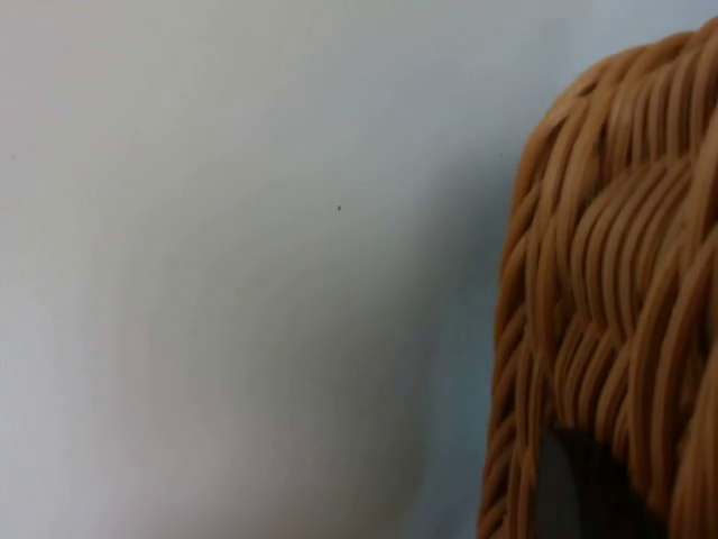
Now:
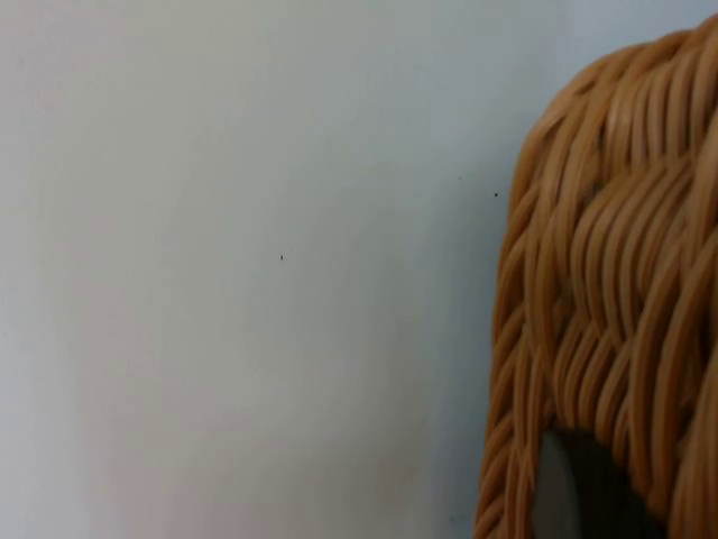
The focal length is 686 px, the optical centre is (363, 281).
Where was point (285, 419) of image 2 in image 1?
[323, 389]
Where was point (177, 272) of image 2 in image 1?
[245, 191]
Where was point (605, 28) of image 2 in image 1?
[651, 17]
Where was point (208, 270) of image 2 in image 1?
[275, 195]
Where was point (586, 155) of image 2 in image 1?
moved
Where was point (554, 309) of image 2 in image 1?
moved
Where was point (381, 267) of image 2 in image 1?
[438, 228]
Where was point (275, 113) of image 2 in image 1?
[370, 22]
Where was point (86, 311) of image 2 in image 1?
[141, 221]
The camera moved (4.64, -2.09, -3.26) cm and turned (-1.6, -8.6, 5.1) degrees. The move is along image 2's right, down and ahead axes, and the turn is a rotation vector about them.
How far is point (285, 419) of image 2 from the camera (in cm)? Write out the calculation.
In image 1: (323, 389)
Lens distortion: small
Without the rotation = (323, 389) rotated by (1.6, 8.6, -5.1) degrees = (435, 368)
Disparity in x = 435 - 285 = 150 px
Pixels from centre = 435 - 363 = 72 px
Depth = (focal length * move right - pixels from centre * move ahead) / disparity = (686 * 4.64 - 72 * (-3.26)) / 150 = (3183.04 - (-234.72)) / 150 = 3417.76 / 150 = 22.8 cm
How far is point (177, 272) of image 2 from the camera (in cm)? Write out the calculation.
In image 1: (245, 191)
Lens distortion: small
Without the rotation = (245, 191) rotated by (1.6, 8.6, -5.1) degrees = (340, 179)
Disparity in x = 340 - 177 = 163 px
Pixels from centre = 340 - 363 = -23 px
Depth = (focal length * move right - pixels from centre * move ahead) / disparity = (686 * 4.64 - (-23) * (-3.26)) / 163 = (3183.04 - 74.98) / 163 = 3108.06 / 163 = 19.1 cm
